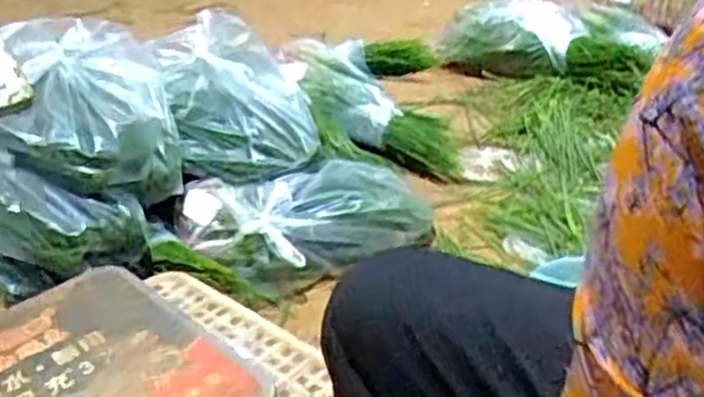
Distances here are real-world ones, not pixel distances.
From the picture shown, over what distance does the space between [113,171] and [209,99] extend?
0.308 metres

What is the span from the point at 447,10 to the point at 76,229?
181.9 centimetres

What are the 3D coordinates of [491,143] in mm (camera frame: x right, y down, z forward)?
(295, -116, 1657)

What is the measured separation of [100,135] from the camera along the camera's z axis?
1.108 meters

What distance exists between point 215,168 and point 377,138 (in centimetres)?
38.3

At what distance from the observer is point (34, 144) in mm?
1080

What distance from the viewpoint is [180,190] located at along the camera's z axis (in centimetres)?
126.5

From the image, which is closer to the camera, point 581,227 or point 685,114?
point 685,114

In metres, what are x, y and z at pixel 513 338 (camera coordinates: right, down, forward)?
(0.116, 0.100, 0.563)

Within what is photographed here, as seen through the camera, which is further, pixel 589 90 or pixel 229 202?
pixel 589 90

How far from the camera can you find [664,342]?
257mm

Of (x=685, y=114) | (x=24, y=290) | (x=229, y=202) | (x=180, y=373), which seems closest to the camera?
(x=685, y=114)

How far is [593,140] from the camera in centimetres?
162.8

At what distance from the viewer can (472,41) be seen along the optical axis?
1954mm

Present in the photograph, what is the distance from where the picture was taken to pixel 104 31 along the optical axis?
49.76 inches

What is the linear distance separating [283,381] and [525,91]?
1.177 meters

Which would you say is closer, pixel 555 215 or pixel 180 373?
pixel 180 373

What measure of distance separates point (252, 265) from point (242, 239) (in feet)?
0.147

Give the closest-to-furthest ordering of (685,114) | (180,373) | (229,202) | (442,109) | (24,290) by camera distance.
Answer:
(685,114), (180,373), (24,290), (229,202), (442,109)

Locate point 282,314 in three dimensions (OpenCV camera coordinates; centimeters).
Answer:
(-11.1, 18.3, 123.1)

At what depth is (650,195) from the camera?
0.254 m

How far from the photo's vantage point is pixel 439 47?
197.6 centimetres

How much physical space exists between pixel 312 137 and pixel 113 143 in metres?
0.440
